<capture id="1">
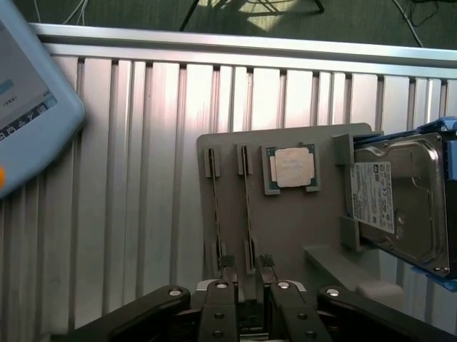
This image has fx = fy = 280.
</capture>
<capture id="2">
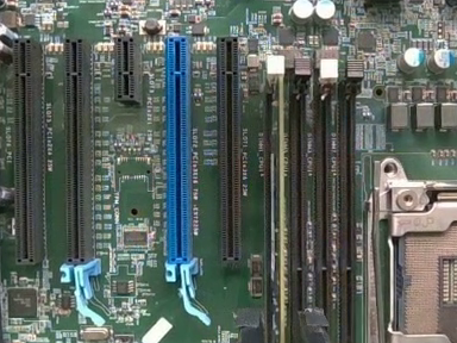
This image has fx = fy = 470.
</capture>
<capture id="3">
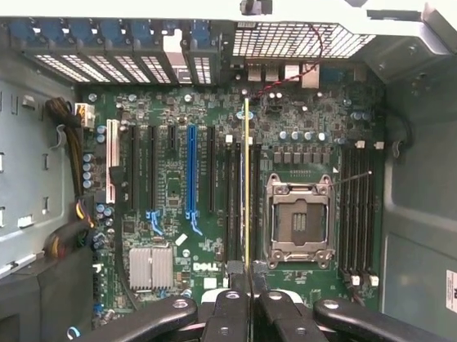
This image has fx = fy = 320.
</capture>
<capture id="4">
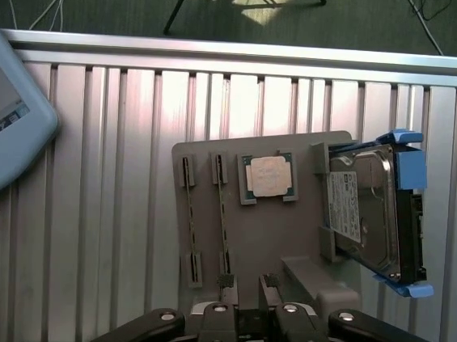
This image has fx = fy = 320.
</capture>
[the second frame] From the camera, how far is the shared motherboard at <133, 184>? 20.1 centimetres.
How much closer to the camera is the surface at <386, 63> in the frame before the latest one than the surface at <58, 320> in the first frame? 6.2 centimetres.
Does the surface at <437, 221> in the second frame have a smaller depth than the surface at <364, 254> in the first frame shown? Yes.
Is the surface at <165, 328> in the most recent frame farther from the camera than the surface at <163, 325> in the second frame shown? No.
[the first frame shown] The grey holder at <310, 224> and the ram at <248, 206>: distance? 8.2 centimetres.
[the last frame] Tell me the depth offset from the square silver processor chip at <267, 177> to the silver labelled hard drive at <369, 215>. -10.1 centimetres.
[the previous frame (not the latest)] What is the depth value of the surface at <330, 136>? 34.6 centimetres.
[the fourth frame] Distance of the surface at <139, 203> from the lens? 36.7 centimetres.
